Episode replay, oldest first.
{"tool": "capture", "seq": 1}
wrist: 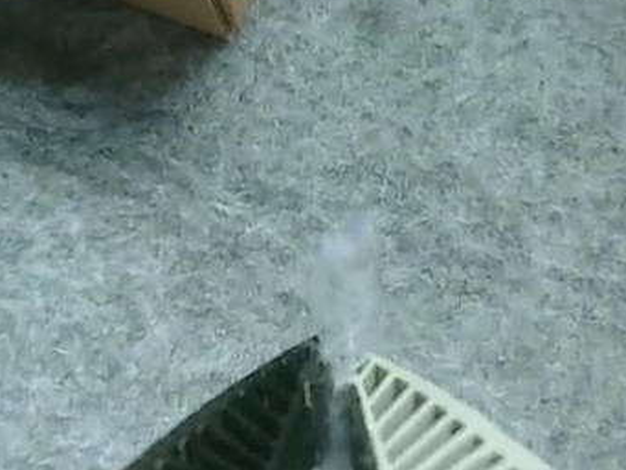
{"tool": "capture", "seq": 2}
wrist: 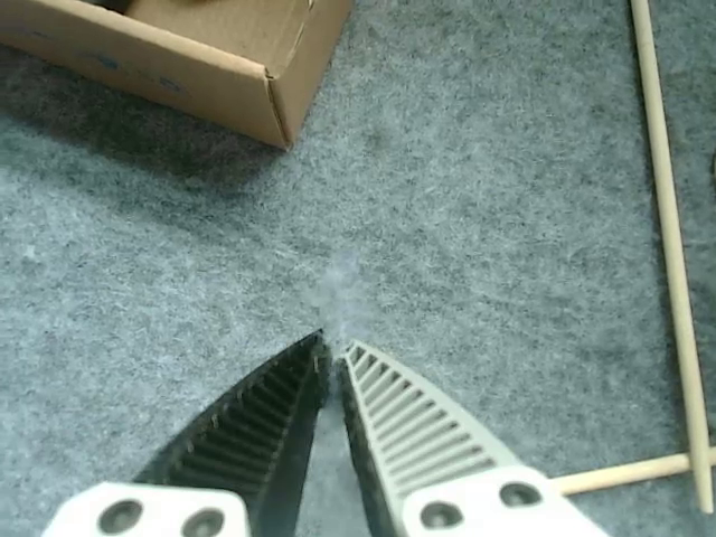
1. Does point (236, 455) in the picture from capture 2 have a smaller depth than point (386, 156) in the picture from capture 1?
yes
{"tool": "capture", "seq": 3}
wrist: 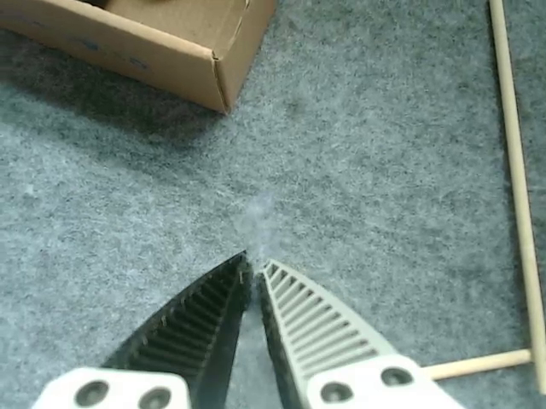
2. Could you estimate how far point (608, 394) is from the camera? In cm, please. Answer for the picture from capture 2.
18
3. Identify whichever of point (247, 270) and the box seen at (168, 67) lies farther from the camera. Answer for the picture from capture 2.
point (247, 270)
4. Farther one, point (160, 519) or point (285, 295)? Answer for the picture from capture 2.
point (285, 295)
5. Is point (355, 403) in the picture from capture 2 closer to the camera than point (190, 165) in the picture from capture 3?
yes
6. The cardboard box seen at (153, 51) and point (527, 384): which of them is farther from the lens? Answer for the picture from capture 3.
point (527, 384)
